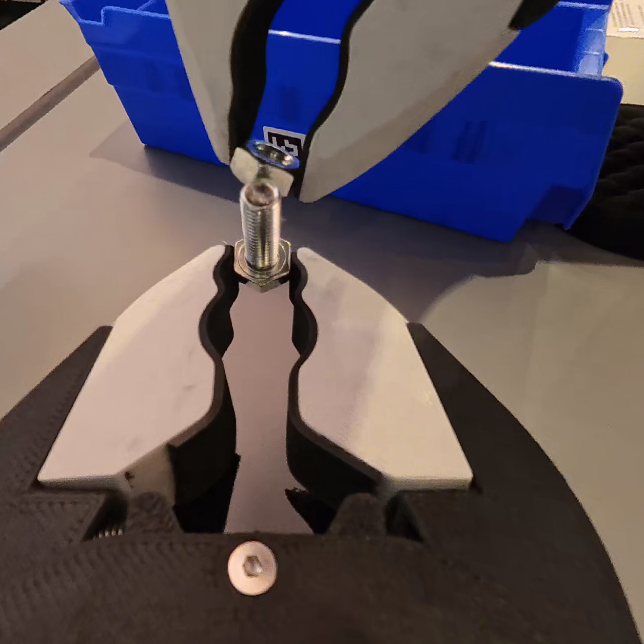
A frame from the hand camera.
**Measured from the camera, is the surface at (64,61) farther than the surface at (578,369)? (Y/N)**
Y

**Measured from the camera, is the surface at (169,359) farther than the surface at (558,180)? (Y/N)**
N

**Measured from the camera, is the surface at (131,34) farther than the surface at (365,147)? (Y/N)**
Y

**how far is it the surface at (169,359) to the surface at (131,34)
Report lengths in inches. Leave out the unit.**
8.8

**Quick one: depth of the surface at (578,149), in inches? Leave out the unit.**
7.2

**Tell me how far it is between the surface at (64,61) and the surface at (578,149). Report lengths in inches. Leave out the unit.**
17.7

